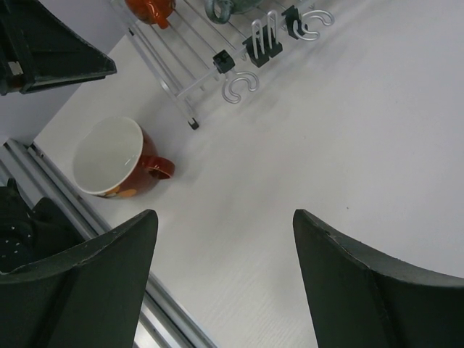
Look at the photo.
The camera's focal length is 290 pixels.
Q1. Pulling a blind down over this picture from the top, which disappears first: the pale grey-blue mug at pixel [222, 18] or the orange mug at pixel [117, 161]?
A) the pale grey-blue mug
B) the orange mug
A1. A) the pale grey-blue mug

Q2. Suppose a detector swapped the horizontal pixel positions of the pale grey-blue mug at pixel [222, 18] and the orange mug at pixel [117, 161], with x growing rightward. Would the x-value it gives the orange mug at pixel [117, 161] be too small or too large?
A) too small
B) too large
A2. B) too large

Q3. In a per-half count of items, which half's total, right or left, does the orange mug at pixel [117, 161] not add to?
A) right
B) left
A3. A) right

